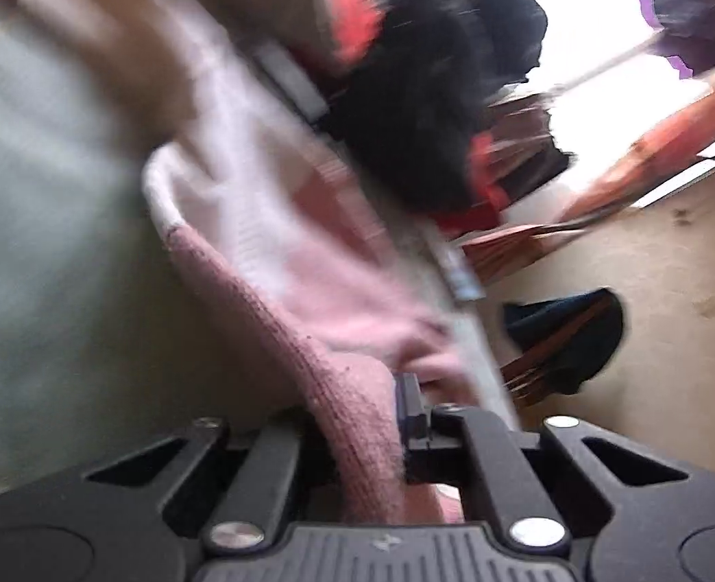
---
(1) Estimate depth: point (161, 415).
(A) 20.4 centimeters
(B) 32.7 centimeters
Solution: (A) 20.4 centimeters
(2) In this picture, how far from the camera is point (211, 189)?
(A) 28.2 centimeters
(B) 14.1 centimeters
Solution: (A) 28.2 centimeters
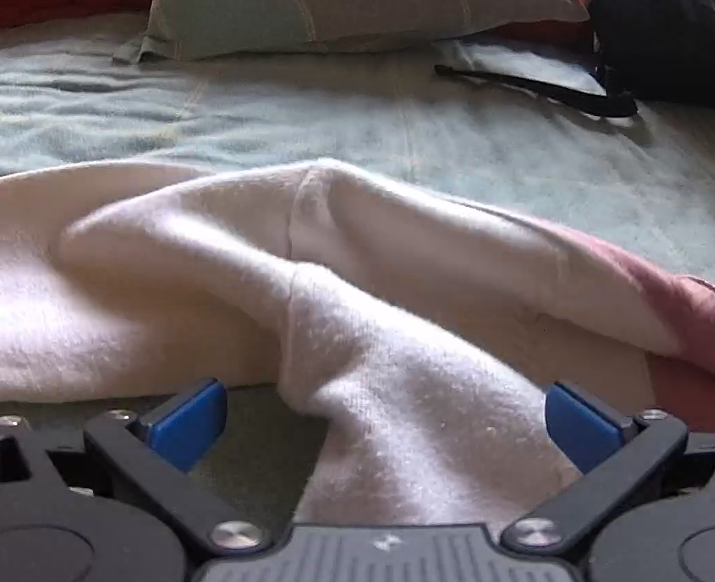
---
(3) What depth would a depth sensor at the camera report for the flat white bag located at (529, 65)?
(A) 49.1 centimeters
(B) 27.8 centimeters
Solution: (A) 49.1 centimeters
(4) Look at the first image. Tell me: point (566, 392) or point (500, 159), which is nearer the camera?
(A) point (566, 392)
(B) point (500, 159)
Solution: (A) point (566, 392)
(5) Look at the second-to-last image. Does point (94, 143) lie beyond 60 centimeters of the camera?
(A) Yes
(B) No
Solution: (B) No
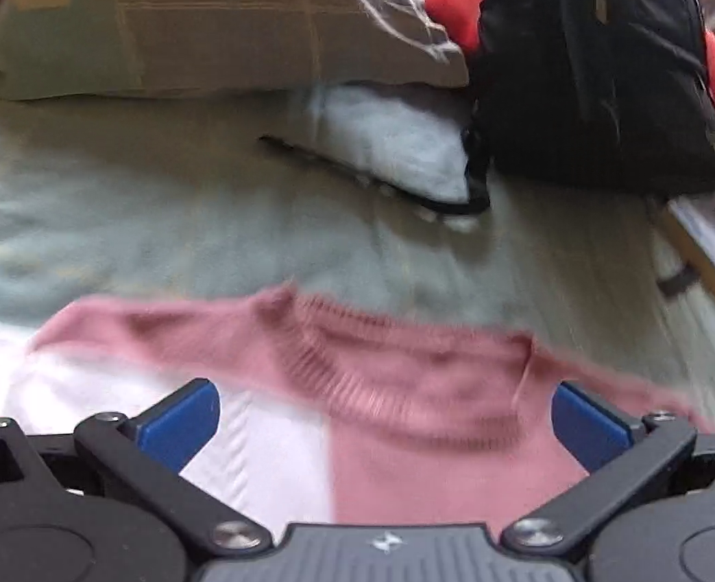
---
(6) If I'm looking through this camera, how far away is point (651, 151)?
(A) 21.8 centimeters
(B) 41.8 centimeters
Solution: (B) 41.8 centimeters
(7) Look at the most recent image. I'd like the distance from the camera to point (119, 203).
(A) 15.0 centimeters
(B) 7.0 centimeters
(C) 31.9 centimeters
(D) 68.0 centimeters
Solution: (C) 31.9 centimeters
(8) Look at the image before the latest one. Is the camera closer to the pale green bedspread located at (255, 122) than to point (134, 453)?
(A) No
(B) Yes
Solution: (A) No
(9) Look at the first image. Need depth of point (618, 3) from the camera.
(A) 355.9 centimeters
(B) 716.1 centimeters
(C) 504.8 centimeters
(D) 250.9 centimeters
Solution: (D) 250.9 centimeters
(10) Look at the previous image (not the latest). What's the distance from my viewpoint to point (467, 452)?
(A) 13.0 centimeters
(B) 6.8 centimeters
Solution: (A) 13.0 centimeters
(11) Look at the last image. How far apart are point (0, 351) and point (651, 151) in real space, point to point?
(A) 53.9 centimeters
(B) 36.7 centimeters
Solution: (A) 53.9 centimeters
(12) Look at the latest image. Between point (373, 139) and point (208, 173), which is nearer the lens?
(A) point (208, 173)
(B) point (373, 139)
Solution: (A) point (208, 173)
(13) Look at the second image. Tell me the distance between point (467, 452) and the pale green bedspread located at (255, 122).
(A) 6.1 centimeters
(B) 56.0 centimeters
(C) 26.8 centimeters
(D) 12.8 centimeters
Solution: (C) 26.8 centimeters
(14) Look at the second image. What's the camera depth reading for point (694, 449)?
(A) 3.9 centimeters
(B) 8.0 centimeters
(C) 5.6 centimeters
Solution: (B) 8.0 centimeters
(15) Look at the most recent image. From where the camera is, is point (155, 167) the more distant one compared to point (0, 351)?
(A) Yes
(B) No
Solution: (A) Yes
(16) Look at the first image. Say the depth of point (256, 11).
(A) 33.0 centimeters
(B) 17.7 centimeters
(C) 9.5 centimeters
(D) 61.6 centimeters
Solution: (D) 61.6 centimeters
